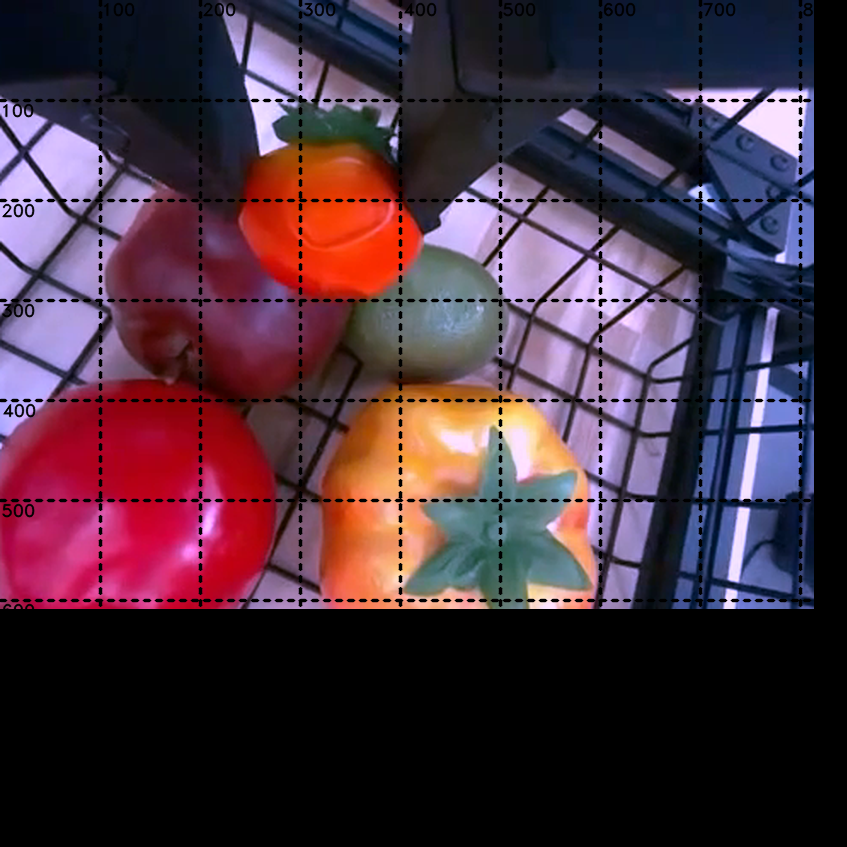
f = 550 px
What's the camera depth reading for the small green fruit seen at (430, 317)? 17.0 centimeters
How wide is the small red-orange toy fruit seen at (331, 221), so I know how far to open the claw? 2.8 centimeters
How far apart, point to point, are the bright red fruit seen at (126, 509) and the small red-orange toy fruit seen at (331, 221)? 7.6 centimeters
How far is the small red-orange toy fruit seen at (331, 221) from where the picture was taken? 8.9 centimeters
